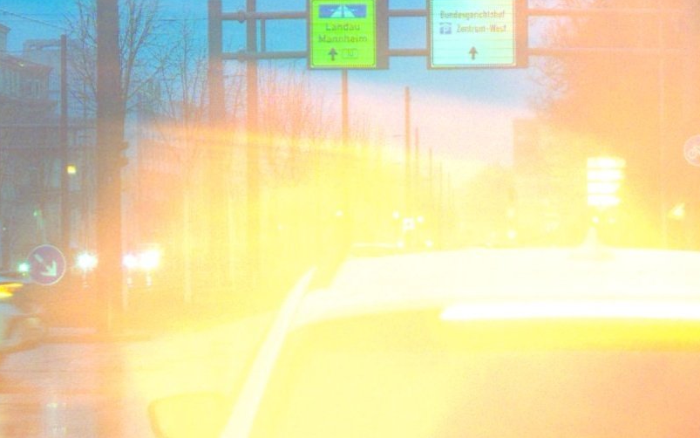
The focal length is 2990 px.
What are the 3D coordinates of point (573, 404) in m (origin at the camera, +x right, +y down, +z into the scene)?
(0.37, 0.30, 4.91)

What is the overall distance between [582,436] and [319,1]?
212 feet

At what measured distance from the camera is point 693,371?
192 inches

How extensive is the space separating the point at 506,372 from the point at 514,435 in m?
0.10

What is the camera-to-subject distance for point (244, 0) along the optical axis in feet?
228

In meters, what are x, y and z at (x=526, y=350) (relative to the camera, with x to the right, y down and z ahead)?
(0.29, 0.21, 4.92)

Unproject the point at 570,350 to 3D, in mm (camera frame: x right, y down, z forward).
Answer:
(364, 215, 4921)

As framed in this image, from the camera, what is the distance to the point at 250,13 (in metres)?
69.7

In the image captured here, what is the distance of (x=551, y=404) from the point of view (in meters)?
4.89

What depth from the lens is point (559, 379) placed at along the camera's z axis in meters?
4.90

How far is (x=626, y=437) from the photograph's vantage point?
16.0 feet

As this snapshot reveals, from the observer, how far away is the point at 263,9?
69.4m

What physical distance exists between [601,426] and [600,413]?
0.03 m

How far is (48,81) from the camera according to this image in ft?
162

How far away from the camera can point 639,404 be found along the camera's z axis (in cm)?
491
